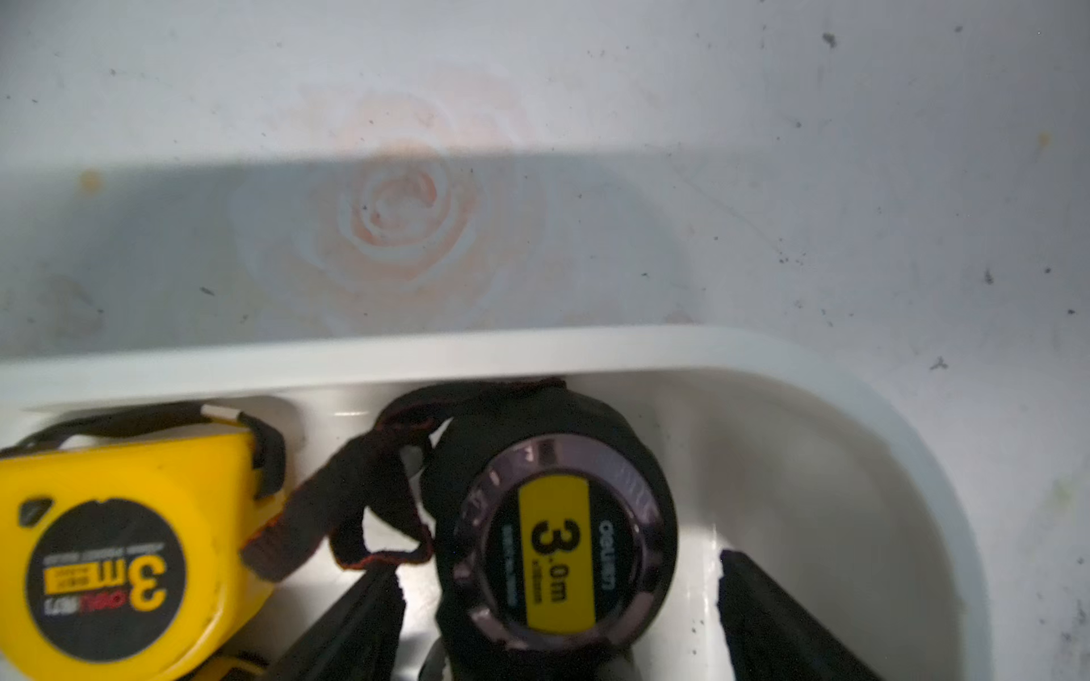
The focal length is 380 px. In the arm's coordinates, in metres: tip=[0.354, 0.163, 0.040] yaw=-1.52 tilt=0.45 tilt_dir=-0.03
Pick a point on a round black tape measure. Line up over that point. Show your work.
Round black tape measure: at (561, 530)
Where the gripper would land: (549, 567)
Error right in the image ≈ 0.002 m
Error up in the image ≈ 0.015 m
Image right, in the arm's axes = (cos(yaw), sin(yaw)) = (cos(-1.52), sin(-1.52)) = (0.051, -0.999)
Image up, in the arm's axes = (-sin(yaw), cos(yaw)) = (0.999, 0.051)
Move = error right · image right + error up · image up = 0.002 · (0.051, -0.999) + 0.015 · (0.999, 0.051) = (0.015, -0.001) m
Target = tip + move = (0.354, 0.163) + (0.015, -0.001) = (0.369, 0.162) m
Length of the move = √(0.015² + (-0.001)²) = 0.015 m
Already lined up (within 0.02 m)? 0.015 < 0.02, so yes
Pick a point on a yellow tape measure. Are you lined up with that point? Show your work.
Yellow tape measure: at (117, 530)
Where the gripper would land: (549, 567)
Error right in the image ≈ -0.100 m
Error up in the image ≈ 0.011 m
Image right, in the arm's axes = (cos(yaw), sin(yaw)) = (cos(-1.52), sin(-1.52)) = (0.051, -0.999)
Image up, in the arm's axes = (-sin(yaw), cos(yaw)) = (0.999, 0.051)
Move = error right · image right + error up · image up = -0.100 · (0.051, -0.999) + 0.011 · (0.999, 0.051) = (0.006, 0.100) m
Target = tip + move = (0.354, 0.163) + (0.006, 0.100) = (0.360, 0.263) m
Length of the move = √(0.006² + 0.100²) = 0.100 m
Lined up (within 0.02 m)? 0.100 ≥ 0.02, so no
